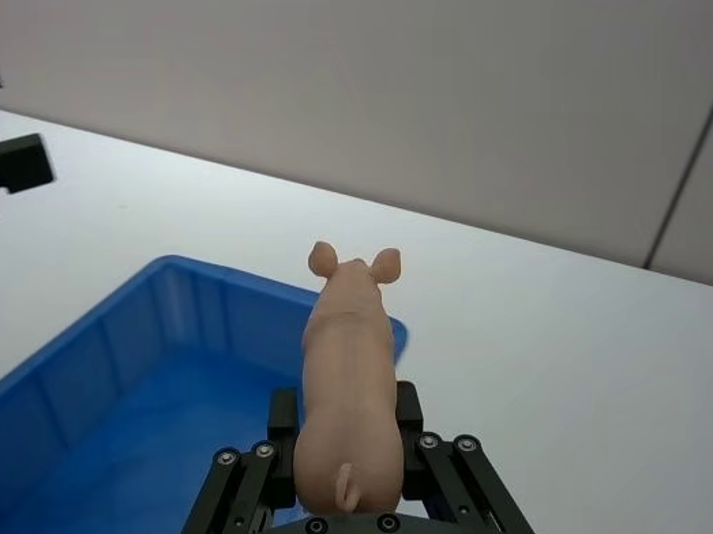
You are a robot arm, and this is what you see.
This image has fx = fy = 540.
box visible?
Yes
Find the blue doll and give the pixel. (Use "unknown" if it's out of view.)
unknown
how far away is the surface at (638, 248) from the camera in this shot
In meters, please. Just the number.
0.500
